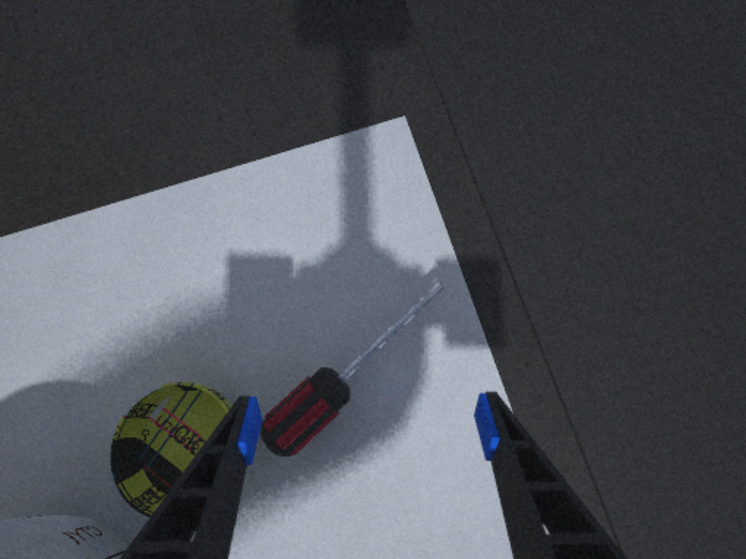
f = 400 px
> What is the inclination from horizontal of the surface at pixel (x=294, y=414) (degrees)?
8
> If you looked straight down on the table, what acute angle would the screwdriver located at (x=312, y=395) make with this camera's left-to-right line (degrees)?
42
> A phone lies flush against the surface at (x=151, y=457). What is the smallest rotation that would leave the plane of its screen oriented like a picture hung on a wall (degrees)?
90
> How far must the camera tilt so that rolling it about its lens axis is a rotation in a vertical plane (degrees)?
77
